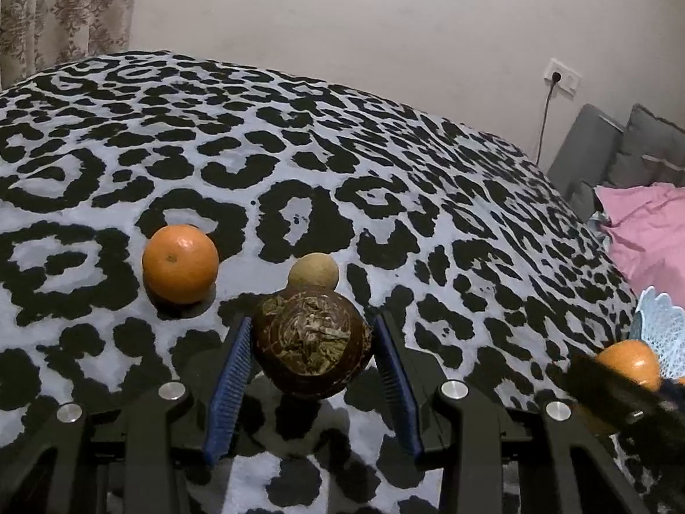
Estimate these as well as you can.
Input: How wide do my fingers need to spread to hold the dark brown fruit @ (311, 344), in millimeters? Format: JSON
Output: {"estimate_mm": 39}
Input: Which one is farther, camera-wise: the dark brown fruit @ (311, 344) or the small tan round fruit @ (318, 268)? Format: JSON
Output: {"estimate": "small tan round fruit"}
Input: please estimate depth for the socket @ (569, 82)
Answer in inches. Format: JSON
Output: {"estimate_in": 40.8}
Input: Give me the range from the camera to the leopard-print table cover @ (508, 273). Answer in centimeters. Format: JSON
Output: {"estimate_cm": 26.4}
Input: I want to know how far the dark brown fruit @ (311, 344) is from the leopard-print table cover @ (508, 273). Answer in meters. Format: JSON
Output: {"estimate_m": 0.226}
